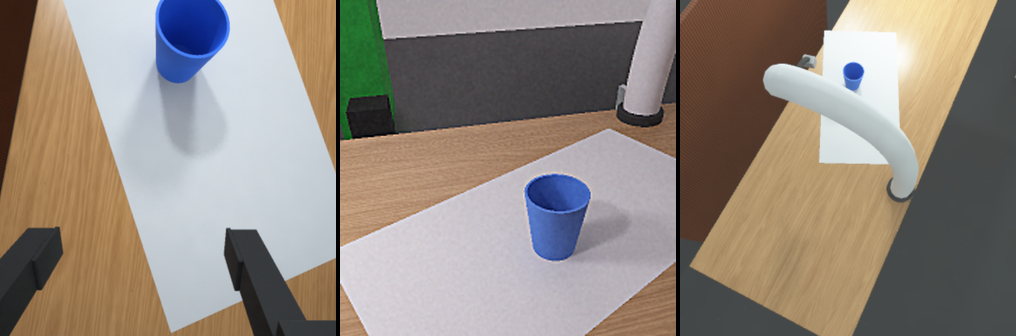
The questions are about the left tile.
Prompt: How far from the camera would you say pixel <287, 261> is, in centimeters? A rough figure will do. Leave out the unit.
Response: 34

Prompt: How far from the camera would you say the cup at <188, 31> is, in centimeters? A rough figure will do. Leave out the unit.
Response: 32

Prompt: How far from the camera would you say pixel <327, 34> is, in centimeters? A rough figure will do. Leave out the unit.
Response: 39

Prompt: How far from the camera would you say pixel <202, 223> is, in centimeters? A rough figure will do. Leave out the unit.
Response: 33

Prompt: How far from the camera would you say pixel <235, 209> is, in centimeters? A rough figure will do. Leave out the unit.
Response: 34

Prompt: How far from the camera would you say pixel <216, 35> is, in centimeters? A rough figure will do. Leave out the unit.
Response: 29

